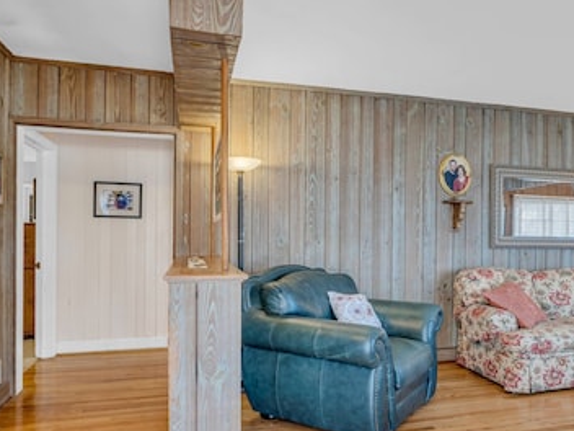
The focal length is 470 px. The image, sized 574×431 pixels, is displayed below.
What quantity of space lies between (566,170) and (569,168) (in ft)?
0.21

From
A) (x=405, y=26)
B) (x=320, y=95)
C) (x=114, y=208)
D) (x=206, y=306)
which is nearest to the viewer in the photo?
(x=206, y=306)

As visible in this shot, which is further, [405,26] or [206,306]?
[405,26]

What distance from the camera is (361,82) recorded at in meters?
3.81

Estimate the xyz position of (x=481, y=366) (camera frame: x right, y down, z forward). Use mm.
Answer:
(1574, 1215, 3647)

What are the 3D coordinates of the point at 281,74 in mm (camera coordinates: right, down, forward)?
(-29, -1075, 3702)

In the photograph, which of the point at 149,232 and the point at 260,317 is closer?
the point at 260,317

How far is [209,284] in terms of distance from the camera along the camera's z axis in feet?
6.21

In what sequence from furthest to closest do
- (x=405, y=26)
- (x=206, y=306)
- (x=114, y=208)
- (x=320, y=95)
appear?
1. (x=114, y=208)
2. (x=320, y=95)
3. (x=405, y=26)
4. (x=206, y=306)

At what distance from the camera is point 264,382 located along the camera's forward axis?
9.22 feet

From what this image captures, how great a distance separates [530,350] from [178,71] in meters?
2.96

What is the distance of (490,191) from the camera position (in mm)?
4310

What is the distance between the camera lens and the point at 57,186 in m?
4.62

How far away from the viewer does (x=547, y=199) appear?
440cm

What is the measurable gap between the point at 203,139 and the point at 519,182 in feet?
9.59

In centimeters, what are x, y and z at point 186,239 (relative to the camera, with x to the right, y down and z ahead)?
(-75, 19, 370)

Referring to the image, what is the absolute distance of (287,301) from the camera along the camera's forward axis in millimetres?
2917

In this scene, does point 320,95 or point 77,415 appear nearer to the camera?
point 77,415

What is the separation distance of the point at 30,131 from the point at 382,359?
9.86 ft

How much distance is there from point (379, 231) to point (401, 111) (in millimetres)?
1080

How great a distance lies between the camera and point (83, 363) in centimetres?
423

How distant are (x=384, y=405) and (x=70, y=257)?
3451 mm

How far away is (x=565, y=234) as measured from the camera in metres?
4.42
